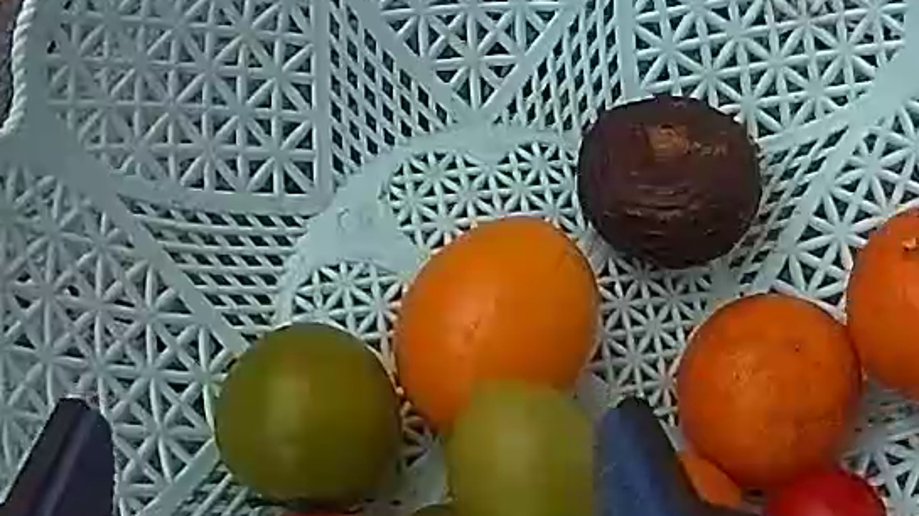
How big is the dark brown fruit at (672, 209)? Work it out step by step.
Actual size ≈ 3.8 cm
Edges: (658, 95), (681, 271)
Apparent size = √((681 − 658)² + (271 − 95)²) = 177 px
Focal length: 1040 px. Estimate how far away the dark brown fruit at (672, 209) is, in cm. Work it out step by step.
Depth = focal length × actual size / apparent size = 1040 × 3.8 / 177 = 22.3 cm
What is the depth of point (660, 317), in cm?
21.7
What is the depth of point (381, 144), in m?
0.233
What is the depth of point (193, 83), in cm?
21.0
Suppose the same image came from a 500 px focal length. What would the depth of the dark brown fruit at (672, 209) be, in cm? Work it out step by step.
Depth = focal length × actual size / apparent size = 500 × 3.8 / 177 = 10.7 cm
